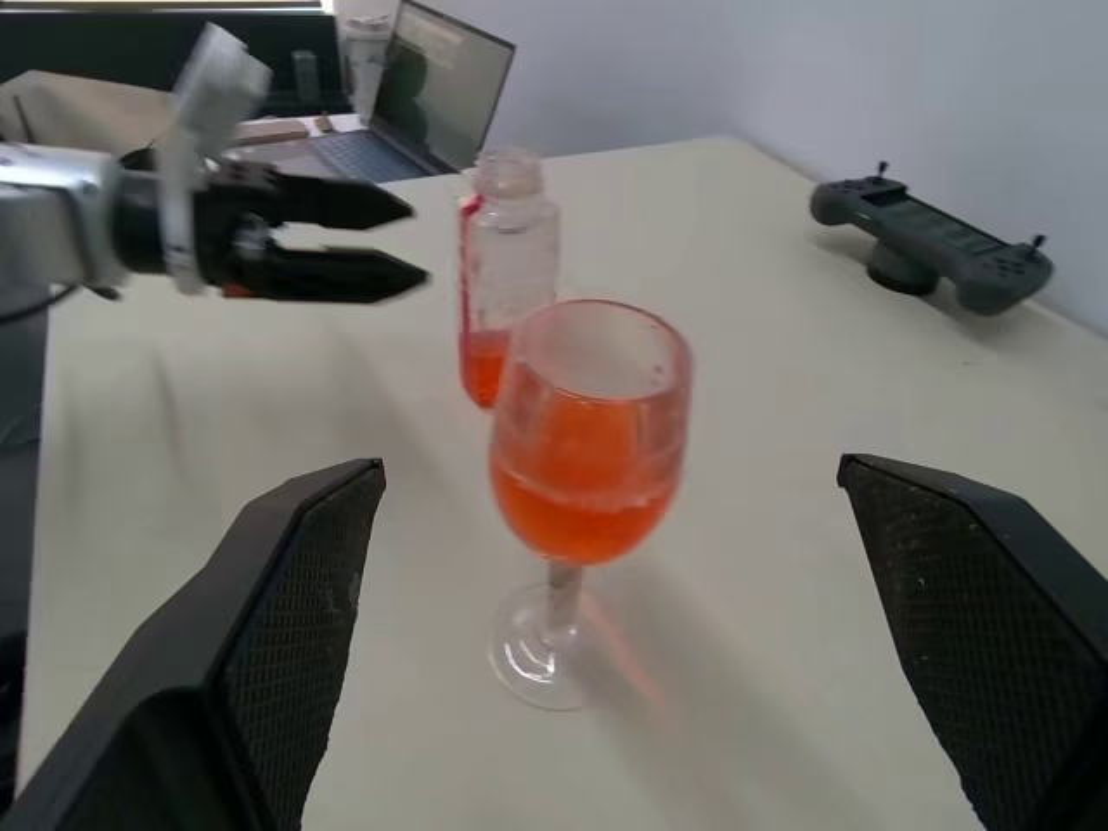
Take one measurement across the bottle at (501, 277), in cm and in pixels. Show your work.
True span ≈ 5.5 cm
Edge pixels: (462, 277), (557, 278)
Span in pixels = √((557 − 462)² + (278 − 277)²) = 95 px
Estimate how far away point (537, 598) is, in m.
0.34
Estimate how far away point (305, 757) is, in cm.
7.2
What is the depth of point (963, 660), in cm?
7.4
